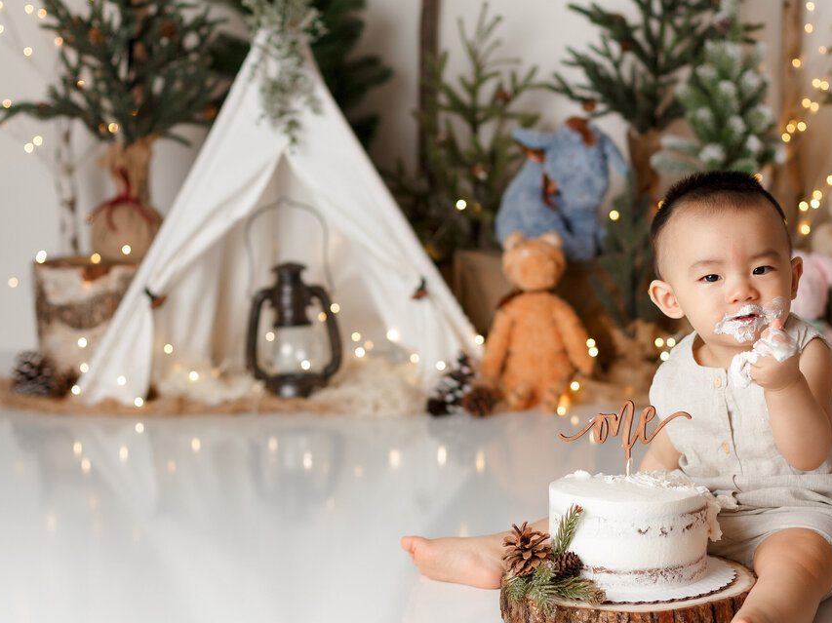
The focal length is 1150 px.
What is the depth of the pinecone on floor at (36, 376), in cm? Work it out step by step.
Opposite edges: (11, 378), (61, 378)
True size ~ 17.6 cm
Apparent size = 61 - 11 = 50 px
Distance = focal length * true size / apparent size = 1150 * 17.6 / 50 = 404.8 cm
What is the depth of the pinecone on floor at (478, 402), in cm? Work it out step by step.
Opposite edges: (489, 385), (471, 415)
True size ~ 11.5 cm
Apparent size = sqrt((489 - 471)**2 + (415 - 385)**2) = 35 px
Distance = focal length * true size / apparent size = 1150 * 11.5 / 35 = 377.9 cm
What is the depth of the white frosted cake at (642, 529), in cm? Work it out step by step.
Opposite edges: (548, 531), (709, 531)
True size ~ 25.4 cm
Apparent size = 709 - 548 = 161 px
Distance = focal length * true size / apparent size = 1150 * 25.4 / 161 = 181.4 cm
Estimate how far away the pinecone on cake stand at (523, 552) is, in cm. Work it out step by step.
Opposite edges: (525, 521), (525, 576)
True size ~ 8.8 cm
Apparent size = 576 - 521 = 55 px
Distance = focal length * true size / apparent size = 1150 * 8.8 / 55 = 184.0 cm
